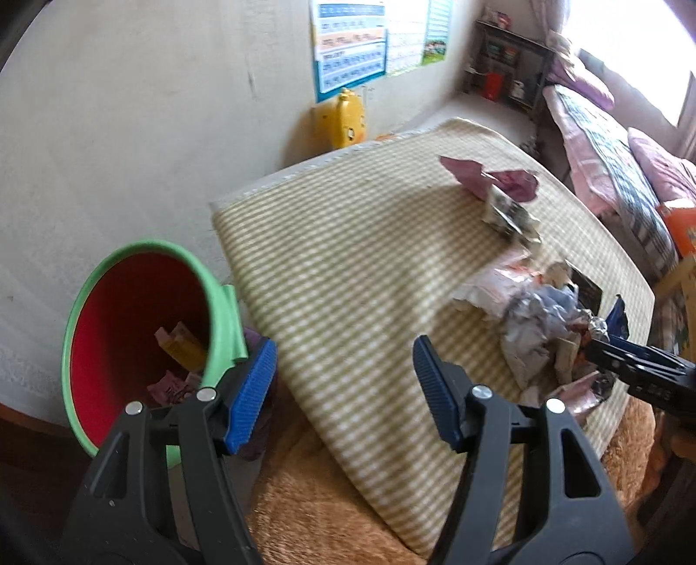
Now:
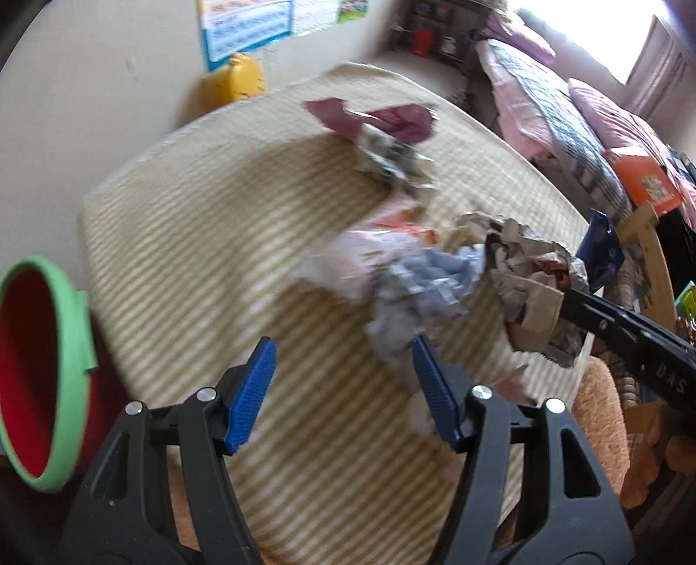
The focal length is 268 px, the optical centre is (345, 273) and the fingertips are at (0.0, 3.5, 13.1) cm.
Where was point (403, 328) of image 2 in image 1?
[533, 338]
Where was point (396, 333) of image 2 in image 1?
[527, 341]
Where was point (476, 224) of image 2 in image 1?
[564, 271]
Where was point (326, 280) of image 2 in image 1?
[481, 303]
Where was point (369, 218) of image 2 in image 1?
[502, 261]
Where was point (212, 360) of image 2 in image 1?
[383, 357]
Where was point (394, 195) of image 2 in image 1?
[515, 245]
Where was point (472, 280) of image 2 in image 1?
[571, 309]
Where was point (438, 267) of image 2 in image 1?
[552, 297]
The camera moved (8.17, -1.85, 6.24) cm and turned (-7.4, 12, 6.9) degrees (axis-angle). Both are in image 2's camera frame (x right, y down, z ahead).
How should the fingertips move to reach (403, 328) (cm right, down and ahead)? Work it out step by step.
Match in image 1: (533, 338)
Lens distortion: too large to triangulate
Depth ~ 13.9 cm
Right of the camera ~ 3.1 cm
Down from the camera ~ 3.0 cm
From the fingertips = (right, down, depth) - fingertips = (3.1, 3.0, 13.9) - (0.0, 3.5, 13.1) = (3.1, -0.5, 0.8) cm
Would closing now pinch that exact spot? maybe
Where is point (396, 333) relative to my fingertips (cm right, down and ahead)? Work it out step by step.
Match in image 1: (527, 341)
Lens distortion: too large to triangulate
Depth ~ 14.2 cm
Right of the camera ~ 2.8 cm
Down from the camera ~ 3.3 cm
From the fingertips = (right, down, depth) - fingertips = (2.8, 3.3, 14.2) - (0.0, 3.5, 13.1) = (2.8, -0.2, 1.1) cm
Would closing now pinch that exact spot? maybe
